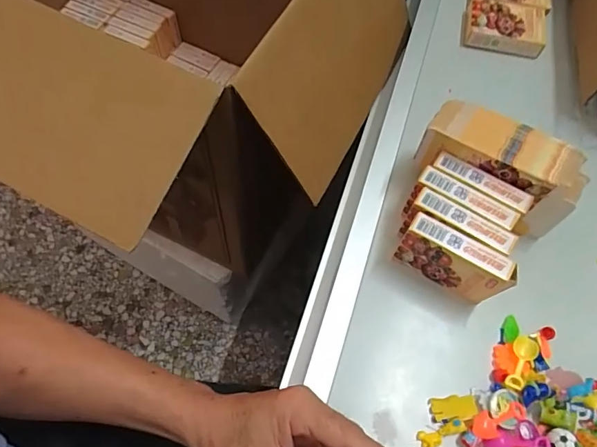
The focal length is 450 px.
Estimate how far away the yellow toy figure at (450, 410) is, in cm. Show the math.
Opposite edges: (429, 411), (477, 406)
Physical size ~ 4.1 cm
Apparent size = sqrt((477 - 429)**2 + (411 - 406)**2) = 48 px
Depth = focal length * physical size / apparent size = 450 * 4.1 / 48 = 38.4 cm
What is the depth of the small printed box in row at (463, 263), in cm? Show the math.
Opposite edges: (402, 234), (507, 289)
Physical size ~ 10.5 cm
Apparent size = sqrt((507 - 402)**2 + (289 - 234)**2) = 119 px
Depth = focal length * physical size / apparent size = 450 * 10.5 / 119 = 39.7 cm
